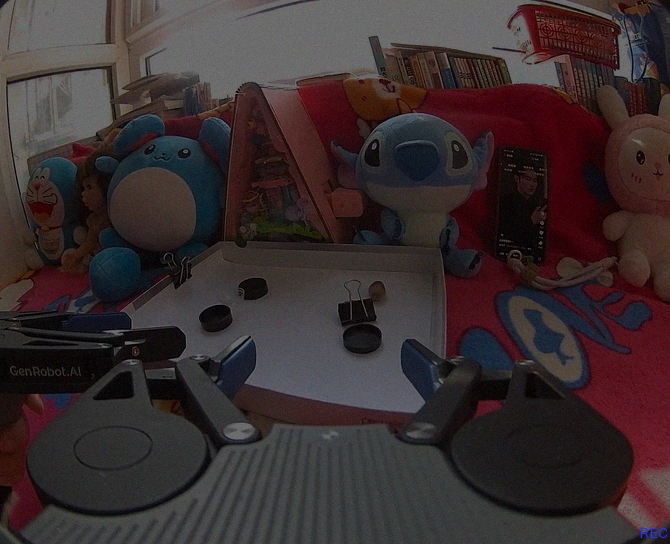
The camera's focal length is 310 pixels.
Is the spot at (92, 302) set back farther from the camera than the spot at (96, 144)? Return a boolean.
false

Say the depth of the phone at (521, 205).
roughly 368 millimetres

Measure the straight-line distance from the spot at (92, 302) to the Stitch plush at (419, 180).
roughly 464 millimetres

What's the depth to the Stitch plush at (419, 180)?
roughly 320 millimetres

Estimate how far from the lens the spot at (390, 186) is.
roughly 338 millimetres

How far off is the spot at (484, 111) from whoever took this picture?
roughly 380 millimetres

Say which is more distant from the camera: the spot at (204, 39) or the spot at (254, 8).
the spot at (204, 39)

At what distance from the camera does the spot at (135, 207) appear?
roughly 375 millimetres

